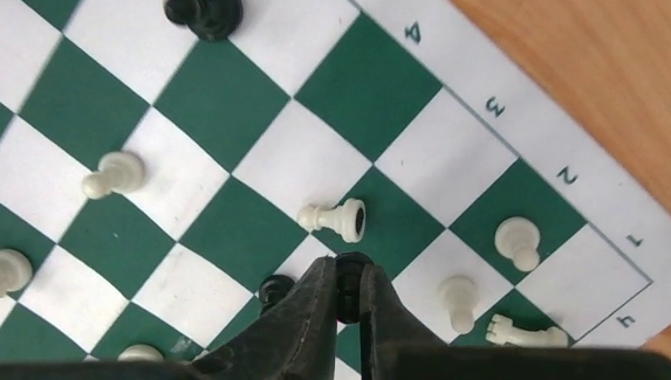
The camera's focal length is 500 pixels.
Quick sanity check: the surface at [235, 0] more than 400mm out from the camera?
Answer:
no
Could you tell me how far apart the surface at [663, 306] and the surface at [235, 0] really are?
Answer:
I'd say 194mm.
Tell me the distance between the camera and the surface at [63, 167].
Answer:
Roughly 198mm.
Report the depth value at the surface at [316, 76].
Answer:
The camera is 175mm from the surface at [316, 76].
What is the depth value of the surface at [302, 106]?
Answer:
Its depth is about 179mm.
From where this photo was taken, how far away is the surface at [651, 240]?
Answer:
179mm from the camera.
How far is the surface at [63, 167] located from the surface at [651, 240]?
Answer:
Best guess: 224mm.
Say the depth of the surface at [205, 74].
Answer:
Its depth is about 179mm.
